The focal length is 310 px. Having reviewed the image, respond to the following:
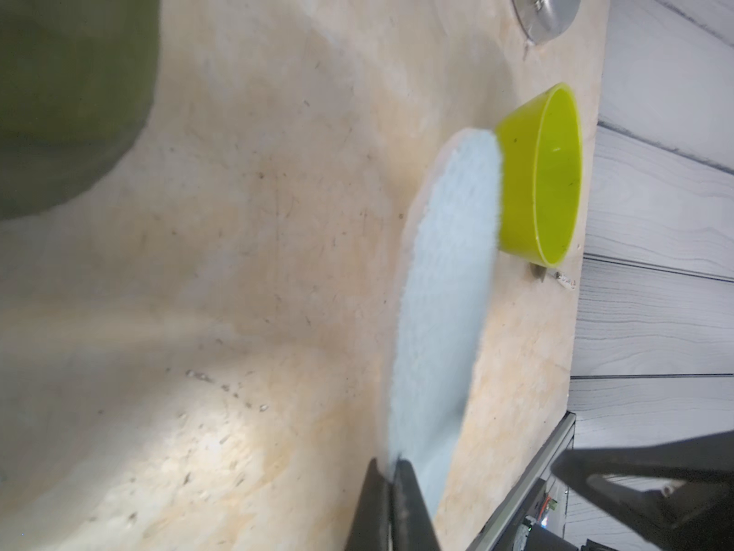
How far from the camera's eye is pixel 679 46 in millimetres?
459

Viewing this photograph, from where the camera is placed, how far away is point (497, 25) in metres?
0.23

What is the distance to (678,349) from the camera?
53.2 centimetres

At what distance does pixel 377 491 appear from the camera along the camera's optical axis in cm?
7.4

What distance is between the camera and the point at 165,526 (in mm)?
102

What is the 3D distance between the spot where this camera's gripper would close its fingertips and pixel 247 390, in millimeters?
57

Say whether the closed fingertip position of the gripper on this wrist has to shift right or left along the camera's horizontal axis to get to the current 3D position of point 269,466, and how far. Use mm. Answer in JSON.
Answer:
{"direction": "left", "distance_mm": 44}

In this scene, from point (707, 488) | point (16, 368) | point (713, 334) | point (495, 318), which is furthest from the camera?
point (713, 334)

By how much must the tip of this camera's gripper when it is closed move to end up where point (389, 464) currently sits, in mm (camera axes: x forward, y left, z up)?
(-14, -3, 7)

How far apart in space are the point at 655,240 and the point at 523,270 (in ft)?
1.22

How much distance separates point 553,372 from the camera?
489mm

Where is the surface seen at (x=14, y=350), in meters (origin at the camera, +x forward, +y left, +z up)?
(0.077, 0.085, -0.017)

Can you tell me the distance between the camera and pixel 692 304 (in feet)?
1.68

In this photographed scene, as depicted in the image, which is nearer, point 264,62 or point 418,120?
point 264,62

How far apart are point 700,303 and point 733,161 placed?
0.706ft

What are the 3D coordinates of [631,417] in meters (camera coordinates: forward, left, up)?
(0.578, -0.520, -0.260)

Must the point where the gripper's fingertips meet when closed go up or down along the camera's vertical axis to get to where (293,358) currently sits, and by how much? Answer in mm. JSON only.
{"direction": "up", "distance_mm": 20}

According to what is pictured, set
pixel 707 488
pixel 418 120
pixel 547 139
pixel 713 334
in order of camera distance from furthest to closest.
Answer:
pixel 713 334 > pixel 547 139 > pixel 418 120 > pixel 707 488

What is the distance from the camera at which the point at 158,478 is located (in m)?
0.10

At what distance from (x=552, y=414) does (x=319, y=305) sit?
54.7 centimetres

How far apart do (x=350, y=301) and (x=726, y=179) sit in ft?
2.21

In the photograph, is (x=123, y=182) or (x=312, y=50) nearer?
(x=123, y=182)

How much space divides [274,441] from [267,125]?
117 mm

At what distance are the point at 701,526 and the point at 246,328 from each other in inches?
7.84

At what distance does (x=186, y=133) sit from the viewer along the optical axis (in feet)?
0.32

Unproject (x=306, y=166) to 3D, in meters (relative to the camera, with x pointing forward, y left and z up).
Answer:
(0.130, 0.025, 0.042)

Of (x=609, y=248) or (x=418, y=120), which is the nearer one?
(x=418, y=120)
